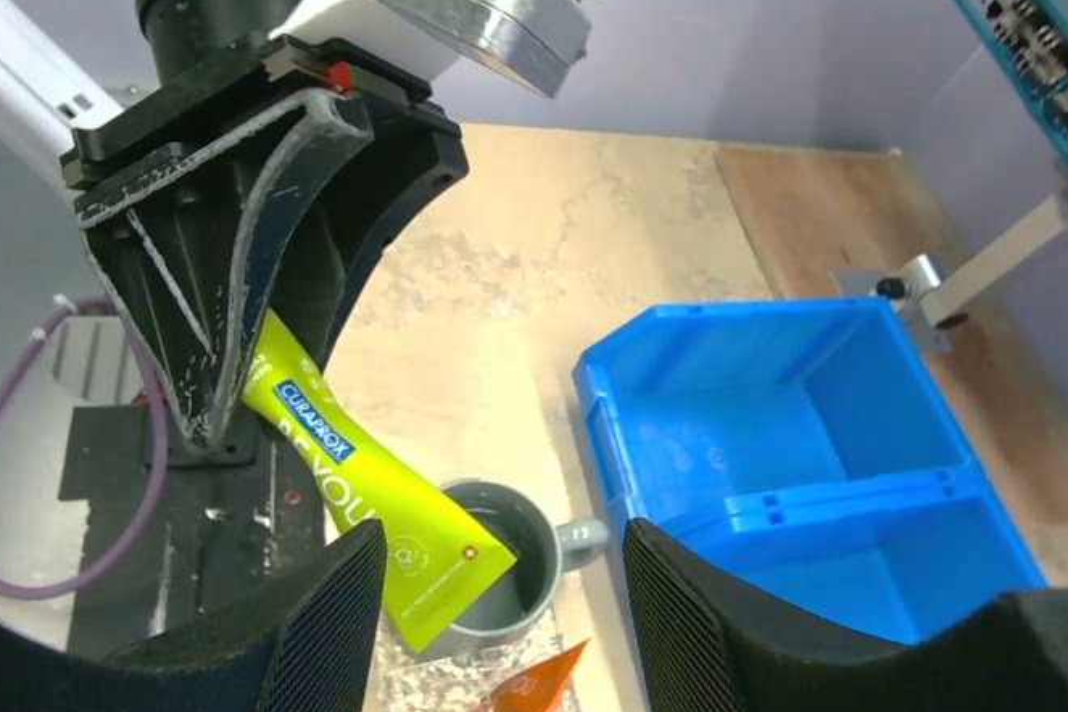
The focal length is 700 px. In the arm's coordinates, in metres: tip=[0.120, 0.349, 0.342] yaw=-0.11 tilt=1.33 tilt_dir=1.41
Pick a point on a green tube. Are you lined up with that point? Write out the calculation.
Green tube: pixel (450, 558)
Where the gripper would land if it went straight down: (448, 622)
Offset right in the image ≈ -0.002 m
Offset up in the image ≈ 0.016 m
Image right, in the arm's axes = (cos(yaw), sin(yaw)) = (cos(-0.11), sin(-0.11)) = (0.994, -0.110)
Image up, in the arm's axes = (-sin(yaw), cos(yaw)) = (0.110, 0.994)
Move = offset right × image right + offset up × image up = -0.002 × (0.994, -0.110) + 0.016 × (0.110, 0.994) = (0.000, 0.016) m
New position = tip + move = (0.120, 0.349) + (0.000, 0.016) = (0.120, 0.365) m
Length of the move = √(0.000² + 0.016²) = 0.016 m
Lined up (within 0.02 m)? 0.016 < 0.02, so yes
